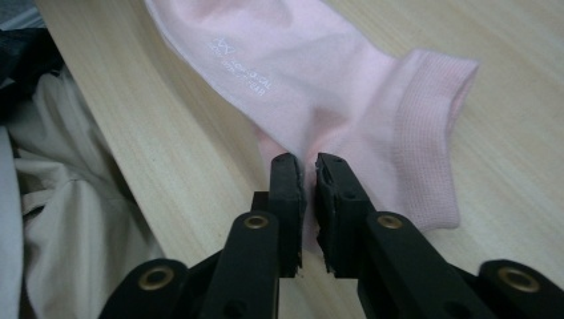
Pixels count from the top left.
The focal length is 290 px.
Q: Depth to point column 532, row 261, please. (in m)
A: 0.113 m
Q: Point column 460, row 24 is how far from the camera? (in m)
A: 0.147 m
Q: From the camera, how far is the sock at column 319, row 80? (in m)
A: 0.113 m
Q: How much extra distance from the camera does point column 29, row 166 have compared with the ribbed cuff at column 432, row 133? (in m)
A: 0.065 m
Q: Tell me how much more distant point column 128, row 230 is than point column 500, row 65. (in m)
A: 0.041 m
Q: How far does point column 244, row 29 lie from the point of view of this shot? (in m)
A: 0.133 m
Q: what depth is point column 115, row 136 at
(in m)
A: 0.145 m
